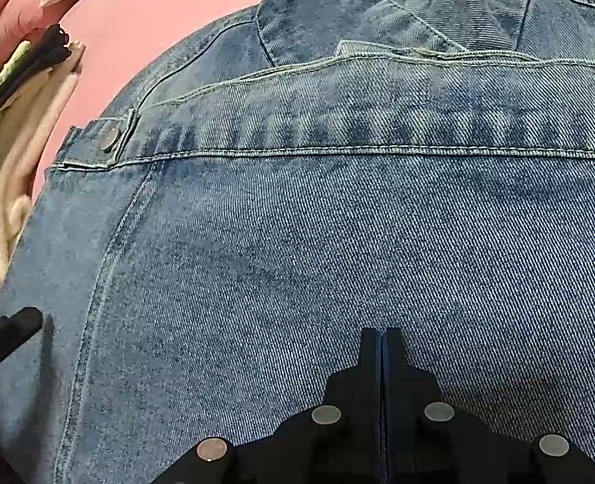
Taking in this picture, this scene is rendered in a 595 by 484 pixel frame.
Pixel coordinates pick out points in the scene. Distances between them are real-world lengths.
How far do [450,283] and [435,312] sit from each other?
11 mm

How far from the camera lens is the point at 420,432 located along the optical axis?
0.233 feet

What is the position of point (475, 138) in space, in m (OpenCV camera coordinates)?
(0.063, -0.038, 0.117)

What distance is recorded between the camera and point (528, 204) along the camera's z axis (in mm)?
106

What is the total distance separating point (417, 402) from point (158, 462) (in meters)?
0.124

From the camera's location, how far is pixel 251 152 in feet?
0.537

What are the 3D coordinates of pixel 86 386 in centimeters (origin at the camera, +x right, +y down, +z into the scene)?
(-12.0, 7.5, 16.5)

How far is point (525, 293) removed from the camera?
0.321 feet

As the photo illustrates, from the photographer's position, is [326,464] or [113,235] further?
[113,235]

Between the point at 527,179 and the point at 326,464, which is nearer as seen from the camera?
the point at 326,464

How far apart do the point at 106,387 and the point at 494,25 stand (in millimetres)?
272

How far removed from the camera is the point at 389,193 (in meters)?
0.130

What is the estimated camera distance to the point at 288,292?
0.444ft

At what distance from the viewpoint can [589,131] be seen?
96 millimetres

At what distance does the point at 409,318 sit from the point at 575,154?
0.084m

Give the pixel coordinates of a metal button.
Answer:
[110,136]

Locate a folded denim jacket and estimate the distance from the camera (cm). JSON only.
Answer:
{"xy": [425, 214], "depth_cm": 12.2}

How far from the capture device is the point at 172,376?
14.5 centimetres

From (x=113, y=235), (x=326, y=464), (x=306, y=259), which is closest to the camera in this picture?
(x=326, y=464)
